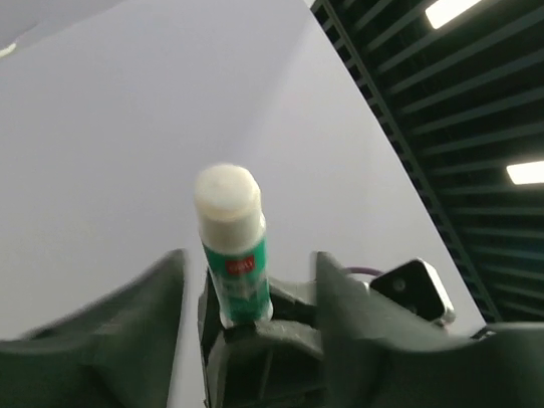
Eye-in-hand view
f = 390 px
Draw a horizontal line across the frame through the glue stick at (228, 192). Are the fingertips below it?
Yes.
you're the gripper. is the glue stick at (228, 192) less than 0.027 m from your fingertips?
No.
